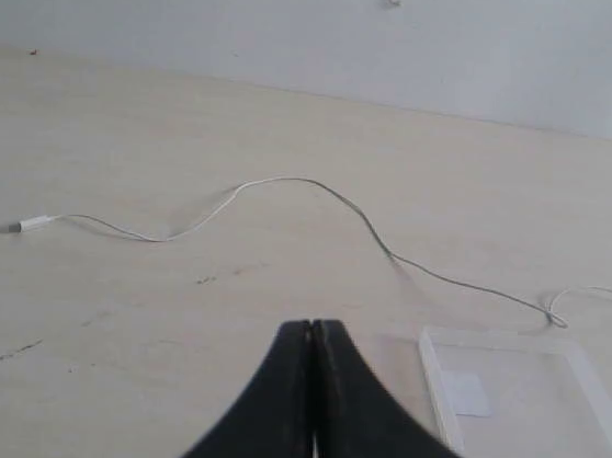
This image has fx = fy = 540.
Question: Lateral offset direction of the case located at (527, 400) relative to the TCP: left or right?
Answer: Right.

Question: In the gripper's camera frame: up or down to point at the case located at (527, 400)?
Answer: Down.

